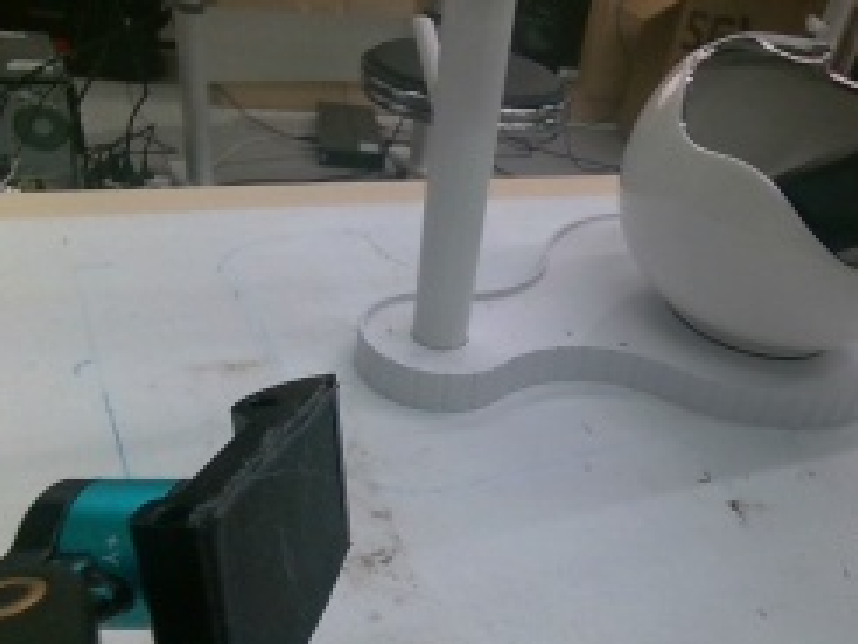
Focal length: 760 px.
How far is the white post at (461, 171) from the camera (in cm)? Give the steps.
Actual span ≈ 1.9 cm
Opposite edges: (429, 166), (488, 175)
Span in the image = √((488 − 429)² + (175 − 166)²) = 60 px
Depth = focal length × actual span ÷ span in the image = 760 × 1.9 ÷ 60 = 24.1 cm
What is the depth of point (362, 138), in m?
2.186
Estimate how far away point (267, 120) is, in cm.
224.6
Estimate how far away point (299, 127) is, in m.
2.266
